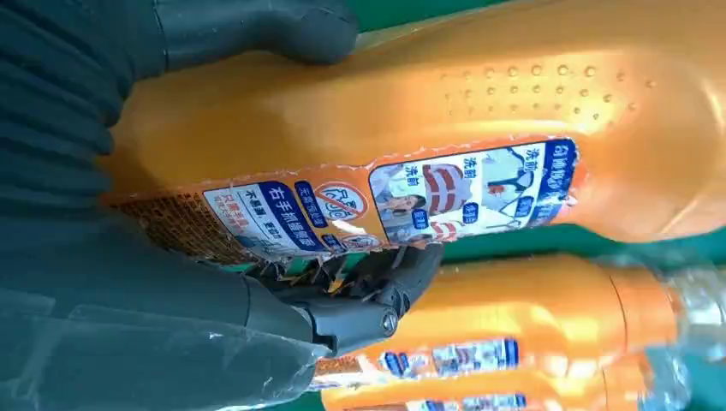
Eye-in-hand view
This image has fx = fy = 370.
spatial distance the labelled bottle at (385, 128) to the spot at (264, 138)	0.04 m.
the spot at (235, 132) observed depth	0.12 m.
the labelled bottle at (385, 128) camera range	0.11 m.
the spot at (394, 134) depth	0.11 m.
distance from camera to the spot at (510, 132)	0.11 m.
